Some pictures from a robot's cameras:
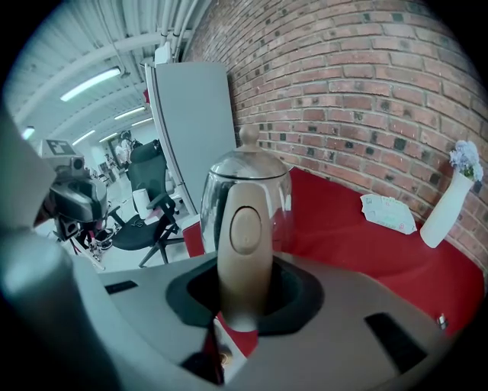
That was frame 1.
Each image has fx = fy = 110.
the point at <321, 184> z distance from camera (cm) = 46.0
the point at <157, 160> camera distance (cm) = 97.5
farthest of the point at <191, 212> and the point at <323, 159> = point at <191, 212>
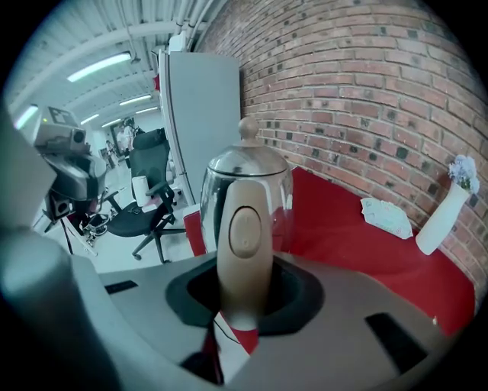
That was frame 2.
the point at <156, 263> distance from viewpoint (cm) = 80.6
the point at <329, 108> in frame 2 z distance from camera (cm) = 37.1
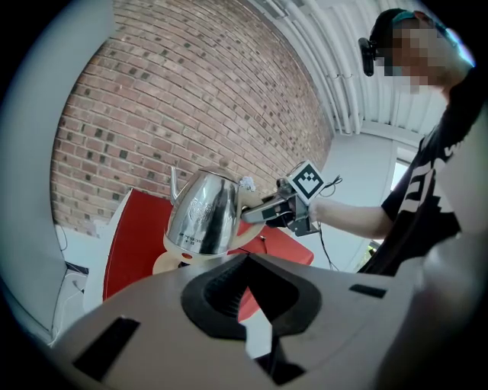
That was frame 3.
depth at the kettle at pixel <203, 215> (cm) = 19.4
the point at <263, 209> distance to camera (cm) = 23.9
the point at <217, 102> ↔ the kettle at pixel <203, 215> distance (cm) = 72.3
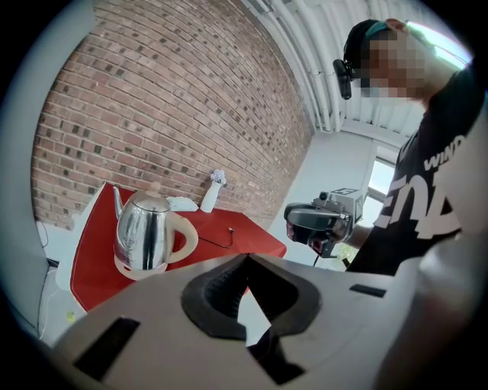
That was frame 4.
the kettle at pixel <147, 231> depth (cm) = 20.8
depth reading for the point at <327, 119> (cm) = 139.0
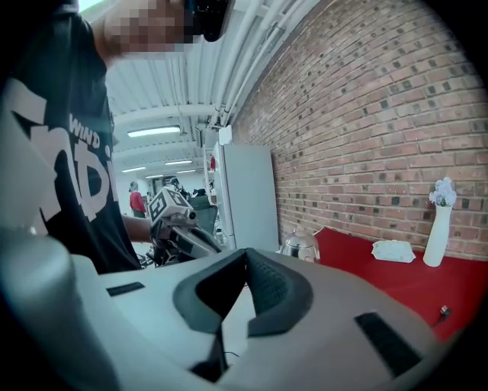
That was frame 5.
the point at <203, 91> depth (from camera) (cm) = 155.0
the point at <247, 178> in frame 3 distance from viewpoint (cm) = 85.1
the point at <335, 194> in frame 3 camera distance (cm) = 159.4
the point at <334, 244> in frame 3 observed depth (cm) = 137.9
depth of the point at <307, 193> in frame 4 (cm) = 181.4
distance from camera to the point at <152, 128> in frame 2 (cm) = 383.5
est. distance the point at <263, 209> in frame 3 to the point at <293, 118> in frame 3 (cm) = 119.4
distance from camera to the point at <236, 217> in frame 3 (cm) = 23.7
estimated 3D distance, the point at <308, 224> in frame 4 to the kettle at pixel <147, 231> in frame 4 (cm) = 33.0
